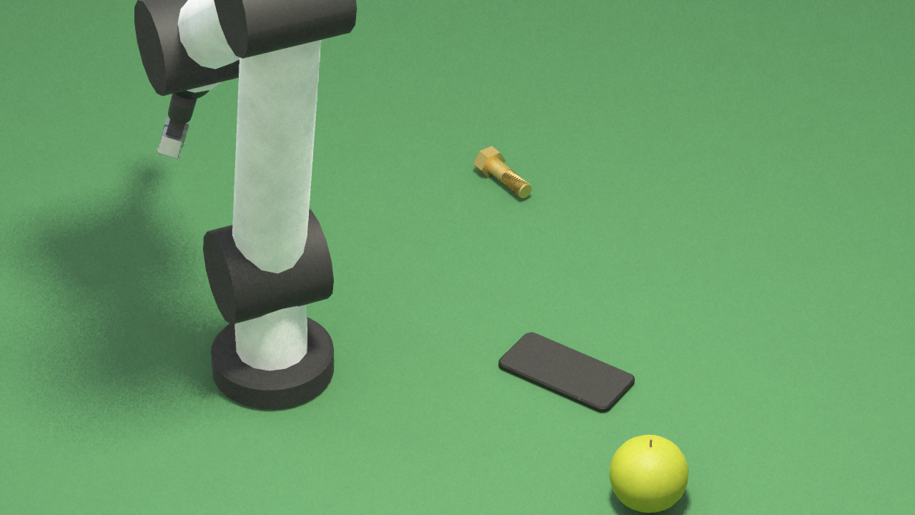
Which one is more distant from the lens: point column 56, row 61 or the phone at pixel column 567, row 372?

point column 56, row 61

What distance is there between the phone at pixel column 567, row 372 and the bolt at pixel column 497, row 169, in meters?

0.36

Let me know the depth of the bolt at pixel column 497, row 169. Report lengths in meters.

3.40

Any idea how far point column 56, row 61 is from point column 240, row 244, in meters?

0.73

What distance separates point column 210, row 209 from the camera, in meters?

3.38

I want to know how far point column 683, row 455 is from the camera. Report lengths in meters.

2.95

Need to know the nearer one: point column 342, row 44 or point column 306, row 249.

point column 306, row 249

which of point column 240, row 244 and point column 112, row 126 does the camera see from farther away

point column 112, row 126

